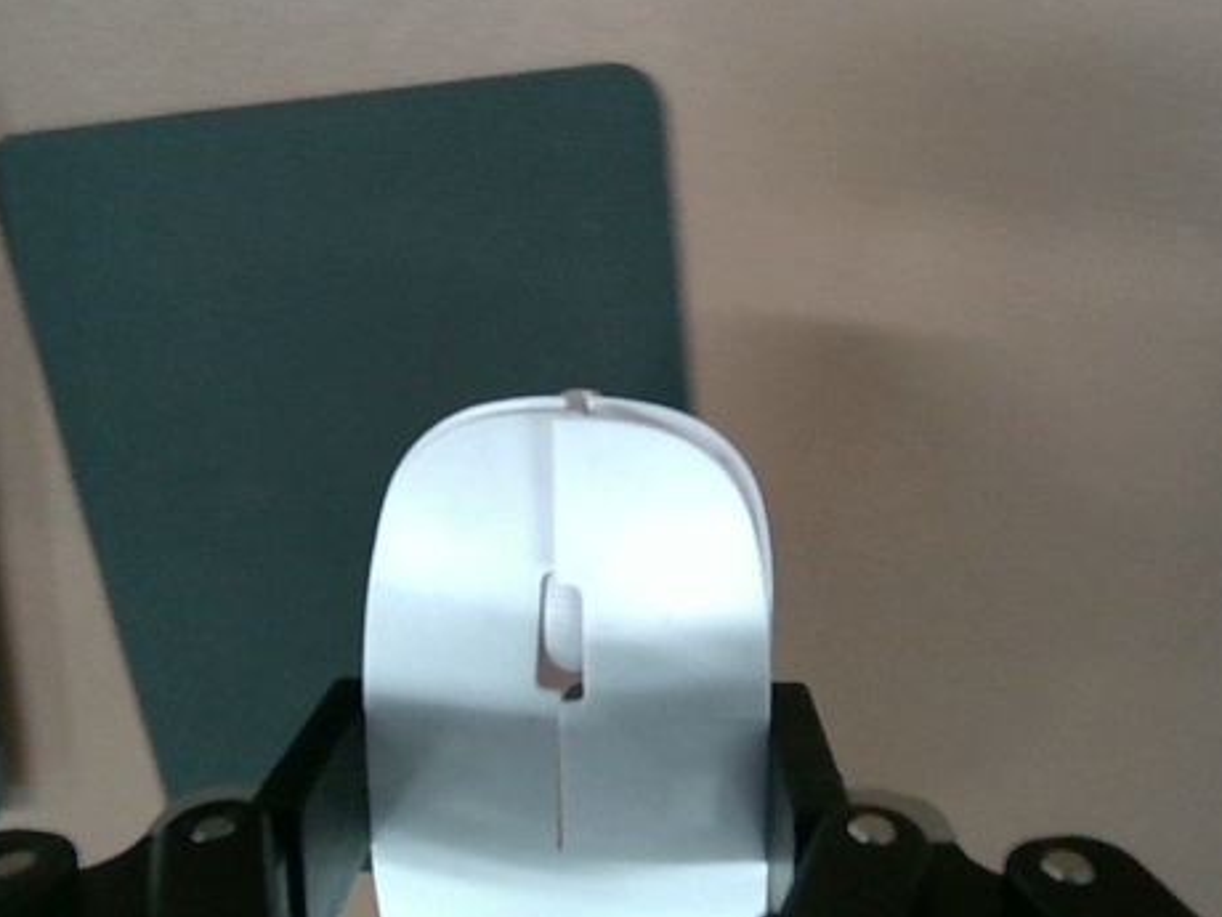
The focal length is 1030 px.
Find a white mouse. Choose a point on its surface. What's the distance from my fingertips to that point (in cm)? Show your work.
Where the fingertips would meet: pixel (567, 765), depth ≈ 16.4 cm
White mouse: pixel (567, 604), depth ≈ 13.9 cm
Ahead = object depth − fingertip depth = 13.9 − 16.4 = -2.5 cm
Right of the fingertips ≈ 0.2 cm
Down from the fingertips ≈ -3.1 cm
Total distance = √(ahead² + right² + down²) = √((-2.5)² + 0.2² + (-3.1)²) = 4.0 cm
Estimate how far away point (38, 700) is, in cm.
28.6
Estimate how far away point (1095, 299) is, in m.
0.206
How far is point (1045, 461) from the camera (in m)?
0.217
